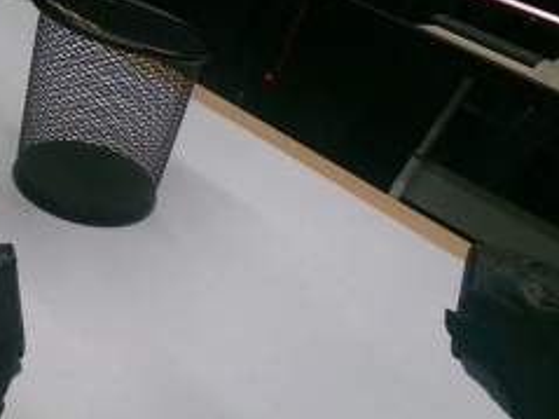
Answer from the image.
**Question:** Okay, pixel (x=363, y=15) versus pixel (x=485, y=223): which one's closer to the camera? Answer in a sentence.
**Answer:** Of pixel (x=485, y=223) and pixel (x=363, y=15), the one nearer the lens is pixel (x=363, y=15).

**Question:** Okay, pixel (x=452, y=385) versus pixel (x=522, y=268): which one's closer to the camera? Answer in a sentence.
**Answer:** Of pixel (x=522, y=268) and pixel (x=452, y=385), the one nearer the lens is pixel (x=522, y=268).

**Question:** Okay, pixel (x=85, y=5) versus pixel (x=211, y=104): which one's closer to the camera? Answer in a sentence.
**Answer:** Of pixel (x=211, y=104) and pixel (x=85, y=5), the one nearer the lens is pixel (x=85, y=5).

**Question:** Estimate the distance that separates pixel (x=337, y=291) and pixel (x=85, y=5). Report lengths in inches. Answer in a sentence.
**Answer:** The distance separating pixel (x=337, y=291) and pixel (x=85, y=5) is roughly 8.2 inches.

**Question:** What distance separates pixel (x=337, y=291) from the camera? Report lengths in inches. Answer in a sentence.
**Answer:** From the lens, pixel (x=337, y=291) is about 11.9 inches away.

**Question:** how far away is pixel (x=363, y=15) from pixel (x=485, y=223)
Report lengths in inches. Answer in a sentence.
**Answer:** Pixel (x=485, y=223) and pixel (x=363, y=15) sit about 35.1 inches from each other.

